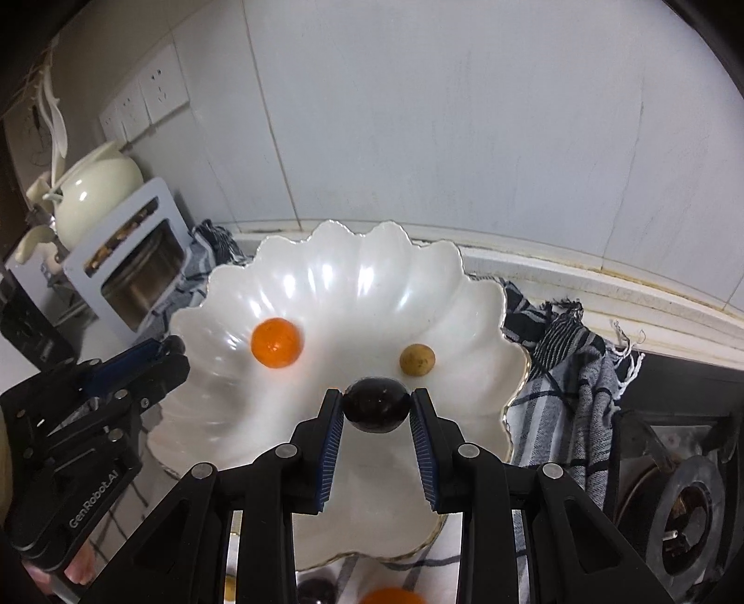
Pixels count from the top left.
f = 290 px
Which way, left or right, would the small brown fruit located at 417,358 travel in the picture if someone kicked it straight away from the orange fruit located at 276,343?

right

To have a horizontal scan of the image reach the small brown fruit located at 417,358 only after the orange fruit located at 276,343, should it begin at the left or right edge?

left

